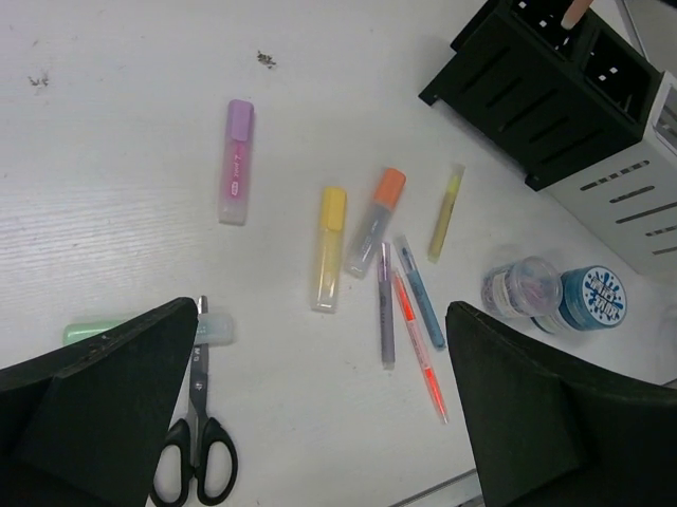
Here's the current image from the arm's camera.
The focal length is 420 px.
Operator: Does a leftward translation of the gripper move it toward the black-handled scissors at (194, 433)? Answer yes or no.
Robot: yes
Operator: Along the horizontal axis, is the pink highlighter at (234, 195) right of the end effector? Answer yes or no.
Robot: no
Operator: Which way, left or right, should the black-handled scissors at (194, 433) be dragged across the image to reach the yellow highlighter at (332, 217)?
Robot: right
